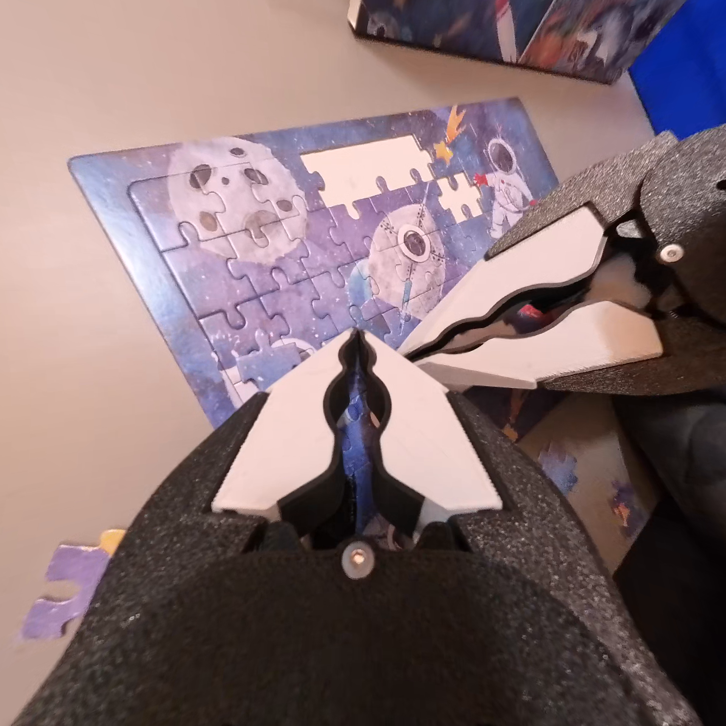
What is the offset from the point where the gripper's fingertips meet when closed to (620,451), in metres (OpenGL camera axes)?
(0.193, -0.081, -0.075)

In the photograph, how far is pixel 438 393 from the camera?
95 millimetres

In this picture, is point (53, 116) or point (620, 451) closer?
point (53, 116)

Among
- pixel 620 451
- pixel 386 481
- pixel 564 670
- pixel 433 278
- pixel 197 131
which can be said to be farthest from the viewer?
pixel 620 451

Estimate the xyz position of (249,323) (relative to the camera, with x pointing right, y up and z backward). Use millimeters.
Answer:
(-51, 18, -137)

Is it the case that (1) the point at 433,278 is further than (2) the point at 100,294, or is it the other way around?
(1) the point at 433,278

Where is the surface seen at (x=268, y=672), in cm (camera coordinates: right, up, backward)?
(-1.2, -4.1, -4.0)

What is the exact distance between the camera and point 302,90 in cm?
16.6

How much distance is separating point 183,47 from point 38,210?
10.4 centimetres

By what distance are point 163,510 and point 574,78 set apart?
43.9 centimetres

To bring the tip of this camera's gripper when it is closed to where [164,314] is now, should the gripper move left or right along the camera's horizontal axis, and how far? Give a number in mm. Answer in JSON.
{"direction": "left", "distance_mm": 81}

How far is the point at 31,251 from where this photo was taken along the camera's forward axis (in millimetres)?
111

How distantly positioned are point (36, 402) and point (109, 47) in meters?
0.152

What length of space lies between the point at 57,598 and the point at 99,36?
22.0 centimetres

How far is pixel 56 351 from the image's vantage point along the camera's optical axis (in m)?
0.109

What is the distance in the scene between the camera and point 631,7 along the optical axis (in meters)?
0.242

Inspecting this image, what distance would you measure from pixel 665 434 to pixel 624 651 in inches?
9.34

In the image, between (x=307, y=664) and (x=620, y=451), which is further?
(x=620, y=451)

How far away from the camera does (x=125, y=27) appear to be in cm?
13.5

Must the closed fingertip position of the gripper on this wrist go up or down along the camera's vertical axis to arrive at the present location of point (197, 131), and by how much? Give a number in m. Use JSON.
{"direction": "up", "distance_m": 0.092}

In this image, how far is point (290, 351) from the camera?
140 mm

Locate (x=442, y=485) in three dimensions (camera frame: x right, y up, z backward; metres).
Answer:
(0.018, -0.027, -0.068)

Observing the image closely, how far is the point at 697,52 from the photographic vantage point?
0.288 meters

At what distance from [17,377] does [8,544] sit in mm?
54

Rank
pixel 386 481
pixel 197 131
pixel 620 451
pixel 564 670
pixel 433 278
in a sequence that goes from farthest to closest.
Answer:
pixel 620 451 → pixel 433 278 → pixel 197 131 → pixel 386 481 → pixel 564 670

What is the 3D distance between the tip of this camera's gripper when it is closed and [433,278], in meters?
0.063

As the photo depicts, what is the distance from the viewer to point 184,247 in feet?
0.430
